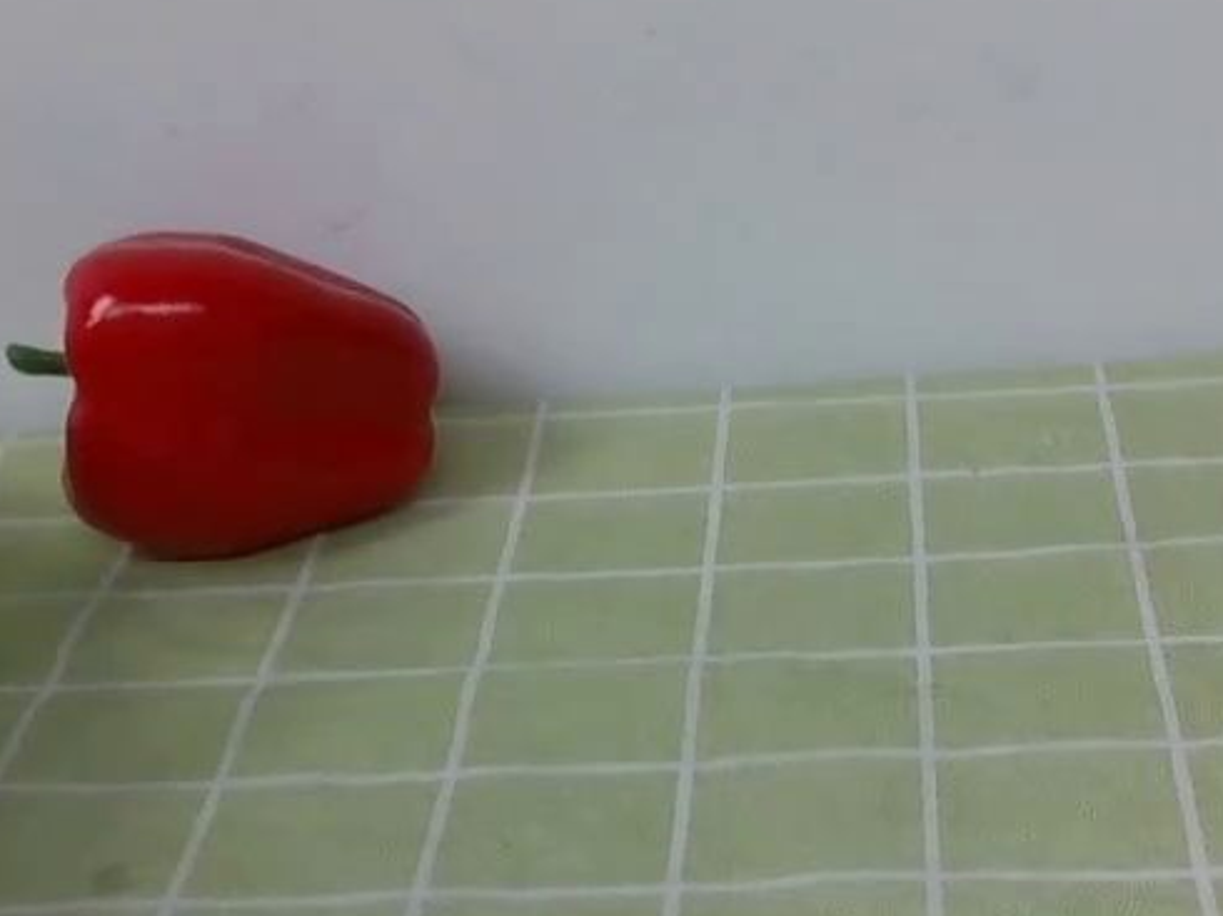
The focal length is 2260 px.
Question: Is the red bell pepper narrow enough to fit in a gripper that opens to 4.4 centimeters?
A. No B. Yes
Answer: A

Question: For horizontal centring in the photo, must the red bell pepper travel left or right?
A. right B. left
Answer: A

